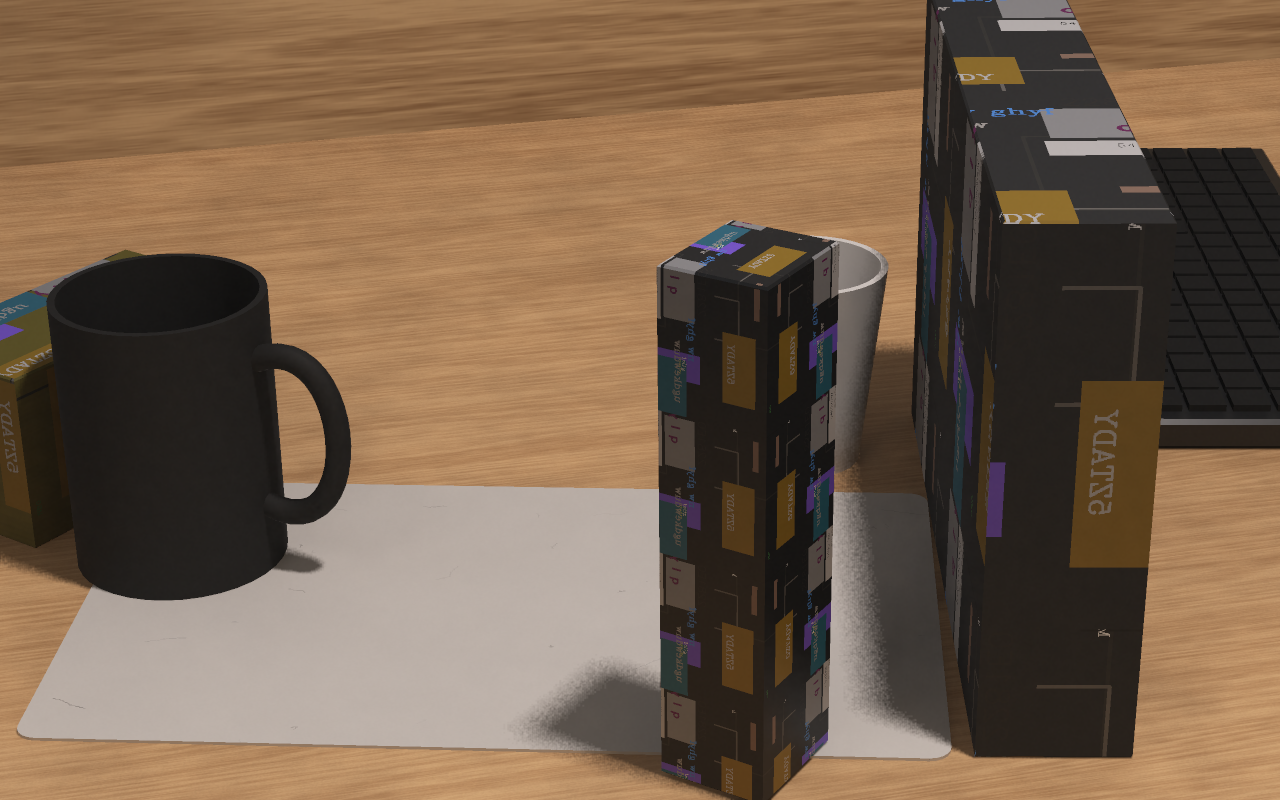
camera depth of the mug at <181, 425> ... 93.0 cm
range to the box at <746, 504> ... 78.4 cm
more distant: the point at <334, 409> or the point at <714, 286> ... the point at <334, 409>
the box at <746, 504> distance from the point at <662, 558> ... 4.2 cm
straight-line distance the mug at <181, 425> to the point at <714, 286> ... 26.2 cm
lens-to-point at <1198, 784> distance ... 83.8 cm
